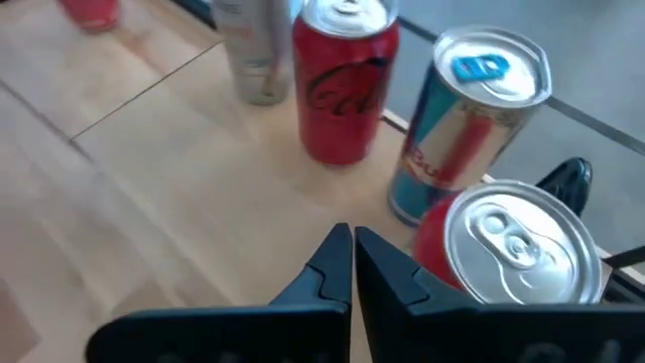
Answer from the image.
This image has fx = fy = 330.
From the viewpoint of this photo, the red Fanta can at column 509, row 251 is 4.9 inches away.
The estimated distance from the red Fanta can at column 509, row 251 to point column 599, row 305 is 3.8 inches.
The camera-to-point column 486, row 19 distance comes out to 70.5 inches.
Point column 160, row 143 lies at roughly 11.3 inches from the camera.
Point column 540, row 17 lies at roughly 71.4 inches from the camera.
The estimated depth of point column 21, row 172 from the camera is 12.6 inches.
